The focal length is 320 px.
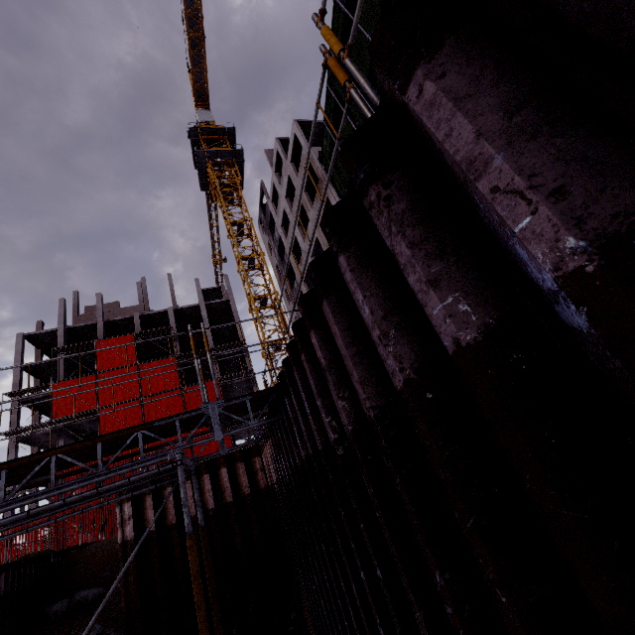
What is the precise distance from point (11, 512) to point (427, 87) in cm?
4340

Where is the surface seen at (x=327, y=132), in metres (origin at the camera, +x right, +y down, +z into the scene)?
(0.14, -2.54, 4.35)

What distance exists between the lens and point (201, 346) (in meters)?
44.3

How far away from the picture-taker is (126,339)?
3653cm

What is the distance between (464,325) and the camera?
3.91ft

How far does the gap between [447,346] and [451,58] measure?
101 centimetres

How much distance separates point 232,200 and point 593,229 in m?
41.4

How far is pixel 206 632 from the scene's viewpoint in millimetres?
3512

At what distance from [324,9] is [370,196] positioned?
1671 mm

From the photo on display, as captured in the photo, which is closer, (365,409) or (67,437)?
(365,409)

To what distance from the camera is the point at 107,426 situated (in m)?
31.8

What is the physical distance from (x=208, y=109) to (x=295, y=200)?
26.5m

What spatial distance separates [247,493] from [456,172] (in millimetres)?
10043

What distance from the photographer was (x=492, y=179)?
0.95 meters

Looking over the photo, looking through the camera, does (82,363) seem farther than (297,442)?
Yes

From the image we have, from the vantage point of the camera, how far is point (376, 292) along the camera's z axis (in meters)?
1.79

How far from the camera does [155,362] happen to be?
35875 millimetres

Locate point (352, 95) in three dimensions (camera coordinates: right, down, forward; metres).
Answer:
(0.25, -1.56, 2.23)

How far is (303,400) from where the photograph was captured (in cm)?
392

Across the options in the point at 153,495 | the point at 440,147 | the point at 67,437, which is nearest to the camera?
the point at 440,147

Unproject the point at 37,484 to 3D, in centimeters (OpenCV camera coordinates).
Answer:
(-445, 265, 504)

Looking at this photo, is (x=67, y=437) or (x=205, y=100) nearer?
(x=67, y=437)

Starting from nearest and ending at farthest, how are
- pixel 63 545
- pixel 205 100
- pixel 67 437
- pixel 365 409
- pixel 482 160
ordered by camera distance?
1. pixel 482 160
2. pixel 365 409
3. pixel 63 545
4. pixel 67 437
5. pixel 205 100
